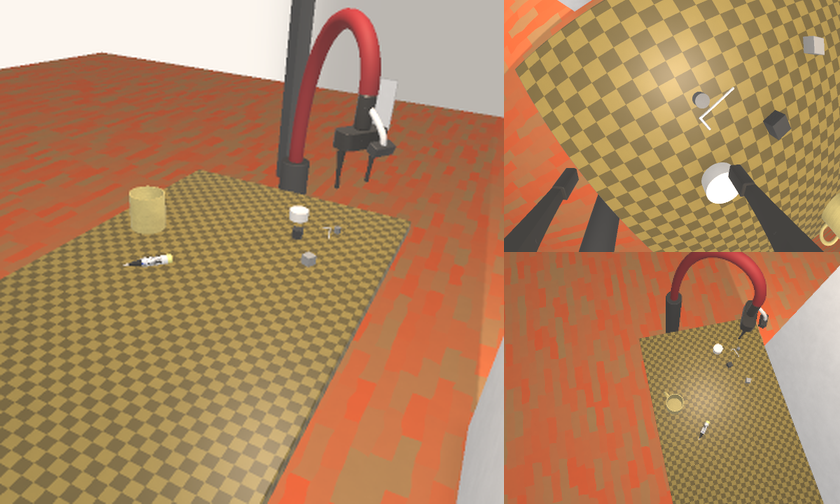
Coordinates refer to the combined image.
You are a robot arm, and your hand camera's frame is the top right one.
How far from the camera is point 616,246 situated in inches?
42.14

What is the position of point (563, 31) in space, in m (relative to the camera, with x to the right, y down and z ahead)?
(-0.112, -0.102, 0.163)

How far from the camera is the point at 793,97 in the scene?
0.218 m

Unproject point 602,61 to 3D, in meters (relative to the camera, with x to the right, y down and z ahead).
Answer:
(-0.070, -0.066, 0.180)

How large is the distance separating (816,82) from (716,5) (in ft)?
0.582

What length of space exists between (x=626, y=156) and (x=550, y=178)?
916mm

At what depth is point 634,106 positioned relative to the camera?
0.199 m

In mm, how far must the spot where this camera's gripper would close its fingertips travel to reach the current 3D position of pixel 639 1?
167

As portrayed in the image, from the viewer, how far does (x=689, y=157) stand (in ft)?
0.739

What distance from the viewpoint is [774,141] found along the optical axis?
0.235 metres

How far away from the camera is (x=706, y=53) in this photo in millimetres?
190

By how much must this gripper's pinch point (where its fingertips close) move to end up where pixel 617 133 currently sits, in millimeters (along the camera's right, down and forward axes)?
(-50, -20, 97)

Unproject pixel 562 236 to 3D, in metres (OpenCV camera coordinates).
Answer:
(-0.737, 0.781, 1.012)

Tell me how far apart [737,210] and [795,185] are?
11.1 centimetres

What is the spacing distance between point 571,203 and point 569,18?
96.7 centimetres

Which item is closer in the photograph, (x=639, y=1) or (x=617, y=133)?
(x=639, y=1)

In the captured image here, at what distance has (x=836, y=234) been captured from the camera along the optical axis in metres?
0.263

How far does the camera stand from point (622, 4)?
0.163m

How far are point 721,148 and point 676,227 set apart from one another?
0.458ft

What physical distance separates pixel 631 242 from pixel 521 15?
1448 mm

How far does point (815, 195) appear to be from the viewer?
11.45 inches
